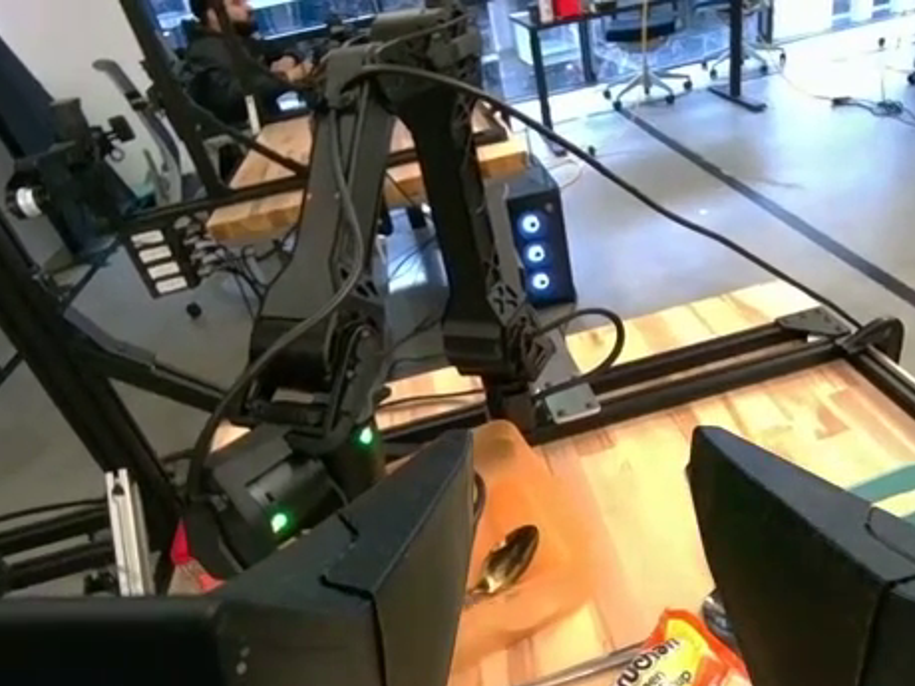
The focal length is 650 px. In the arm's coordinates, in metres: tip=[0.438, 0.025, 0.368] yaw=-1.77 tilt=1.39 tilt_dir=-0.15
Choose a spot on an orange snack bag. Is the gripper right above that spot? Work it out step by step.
Orange snack bag: pixel (685, 679)
Where the gripper would land: below the image
Error right in the image ≈ 0.014 m
Error up in the image ≈ 0.157 m
Image right, in the arm's axes = (cos(yaw), sin(yaw)) = (cos(-1.77), sin(-1.77)) = (-0.198, -0.980)
Image up, in the arm's axes = (-sin(yaw), cos(yaw)) = (0.980, -0.198)
Move = error right × image right + error up × image up = 0.014 × (-0.198, -0.980) + 0.157 × (0.980, -0.198) = (0.151, -0.045) m
Goal = tip + move = (0.438, 0.025) + (0.151, -0.045) = (0.589, -0.020) m
Distance to move = √(0.151² + (-0.045)²) = 0.158 m
Lined up (within 0.02 m)? 0.158 ≥ 0.02, so no
